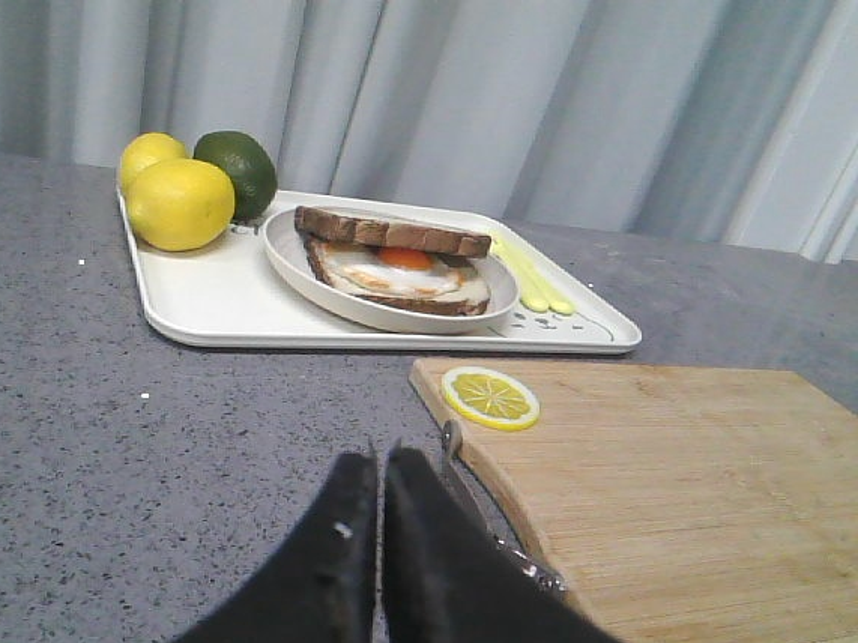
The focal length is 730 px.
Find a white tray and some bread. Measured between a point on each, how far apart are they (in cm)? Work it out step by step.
White tray: at (215, 296), depth ≈ 48.7 cm
Bread: at (362, 229), depth ≈ 51.0 cm
Difference across the image ≈ 10.8 cm
Depth difference = 51.0 − 48.7 = 2.3 cm
Distance = √(difference across the image² + depth difference²) = √(10.8² + 2.3²) = 11.0 cm
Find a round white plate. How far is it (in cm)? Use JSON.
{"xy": [418, 322], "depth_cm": 47.6}
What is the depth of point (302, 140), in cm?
72.1
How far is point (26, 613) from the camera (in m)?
0.254
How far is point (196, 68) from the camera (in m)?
0.664
